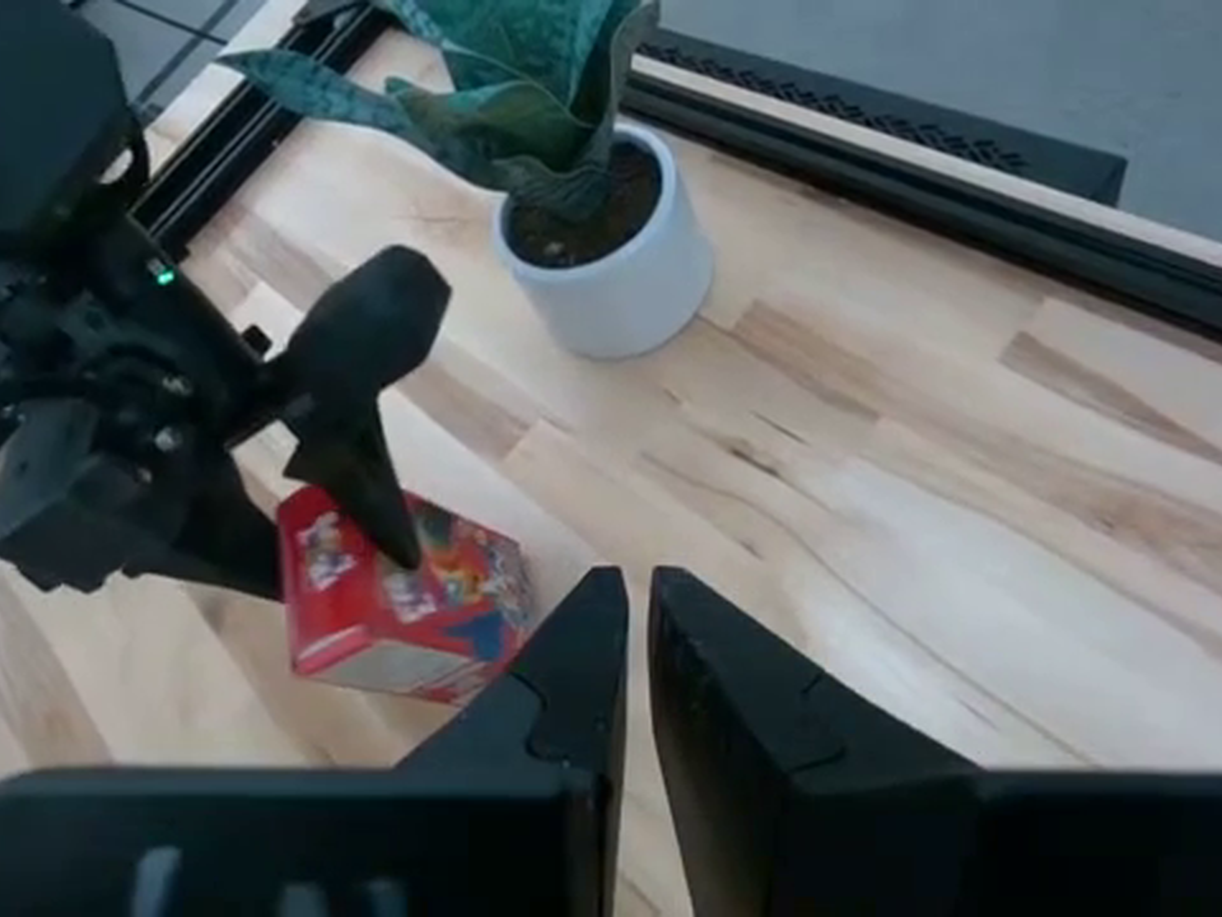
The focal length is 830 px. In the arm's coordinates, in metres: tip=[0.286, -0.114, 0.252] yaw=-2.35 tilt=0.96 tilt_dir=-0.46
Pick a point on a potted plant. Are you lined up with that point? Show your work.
Potted plant: pixel (589, 177)
Where the gripper would land if it went straight down: (862, 826)
Error right in the picture ≈ -0.061 m
Error up in the picture ≈ 0.262 m
Picture right, in the arm's axes = (cos(yaw), sin(yaw)) = (cos(-2.35), sin(-2.35)) = (-0.703, -0.711)
Picture up, in the arm's axes = (-sin(yaw), cos(yaw)) = (0.711, -0.703)
Move = error right * picture right + error up * picture up = -0.061 * (-0.703, -0.711) + 0.262 * (0.711, -0.703) = (0.229, -0.141) m
New position = tip + move = (0.286, -0.114) + (0.229, -0.141) = (0.515, -0.255) m
Length of the move = sqrt(0.229^2 + (-0.141)^2) = 0.269 m
Lined up (within 0.02 m)? 0.269 >= 0.02, so no
